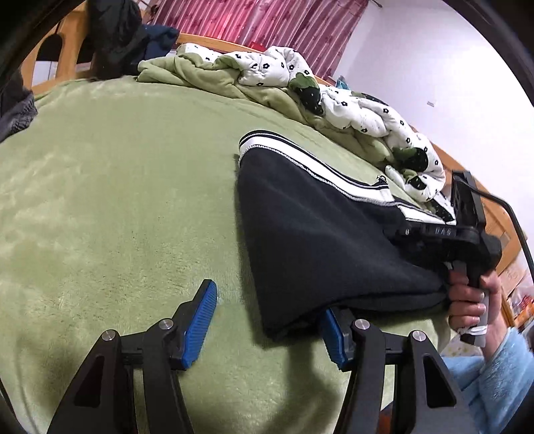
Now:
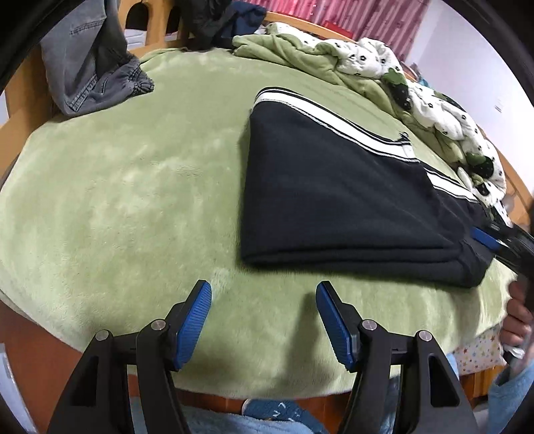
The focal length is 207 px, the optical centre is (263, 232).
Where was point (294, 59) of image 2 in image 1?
[192, 77]
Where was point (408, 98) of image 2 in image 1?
[319, 102]
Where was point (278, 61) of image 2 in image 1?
[177, 82]
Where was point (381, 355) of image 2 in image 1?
on the gripper
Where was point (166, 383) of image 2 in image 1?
on the gripper
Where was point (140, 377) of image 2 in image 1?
on the gripper
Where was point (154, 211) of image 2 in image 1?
out of view
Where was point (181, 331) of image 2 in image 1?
on the gripper
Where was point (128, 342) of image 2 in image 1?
on the gripper
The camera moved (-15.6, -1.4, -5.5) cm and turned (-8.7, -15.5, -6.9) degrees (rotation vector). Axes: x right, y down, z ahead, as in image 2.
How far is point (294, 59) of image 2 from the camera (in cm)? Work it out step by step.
Match in image 1: (192, 77)
Lens distortion: too large to triangulate
Depth by eye ≈ 56.7 cm
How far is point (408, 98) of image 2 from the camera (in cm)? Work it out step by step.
Match in image 1: (319, 102)
Lens distortion: too large to triangulate
Depth by eye ≈ 56.8 cm
